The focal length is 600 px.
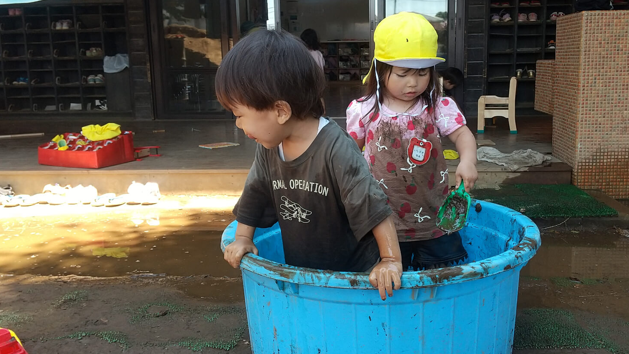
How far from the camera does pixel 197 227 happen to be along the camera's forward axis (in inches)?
161

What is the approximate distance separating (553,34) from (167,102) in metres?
5.98

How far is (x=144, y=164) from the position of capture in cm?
542

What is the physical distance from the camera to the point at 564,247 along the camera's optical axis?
3449 mm

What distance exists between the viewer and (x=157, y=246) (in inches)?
146

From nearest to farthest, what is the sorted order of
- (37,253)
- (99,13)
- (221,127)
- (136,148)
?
(37,253), (136,148), (221,127), (99,13)

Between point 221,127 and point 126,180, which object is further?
point 221,127

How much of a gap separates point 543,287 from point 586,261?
0.54 metres

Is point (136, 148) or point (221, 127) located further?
point (221, 127)

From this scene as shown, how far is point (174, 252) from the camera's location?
359cm

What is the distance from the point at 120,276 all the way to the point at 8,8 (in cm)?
860

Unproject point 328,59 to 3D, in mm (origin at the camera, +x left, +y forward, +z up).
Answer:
(-427, 18116, 3539)

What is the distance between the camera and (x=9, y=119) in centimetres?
965

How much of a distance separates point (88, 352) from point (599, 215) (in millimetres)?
3138

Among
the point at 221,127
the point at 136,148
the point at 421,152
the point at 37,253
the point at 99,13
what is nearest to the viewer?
the point at 421,152

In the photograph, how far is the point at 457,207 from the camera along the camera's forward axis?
7.26 feet

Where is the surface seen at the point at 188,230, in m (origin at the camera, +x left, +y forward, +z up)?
(0.83, 4.04, -0.35)

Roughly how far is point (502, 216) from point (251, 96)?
1229 mm

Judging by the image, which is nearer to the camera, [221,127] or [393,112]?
[393,112]

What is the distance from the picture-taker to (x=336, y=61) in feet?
60.2

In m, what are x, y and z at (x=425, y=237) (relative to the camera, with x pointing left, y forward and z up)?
(-0.41, 2.21, -0.22)

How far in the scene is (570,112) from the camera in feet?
14.6

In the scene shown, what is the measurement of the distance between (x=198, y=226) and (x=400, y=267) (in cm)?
270
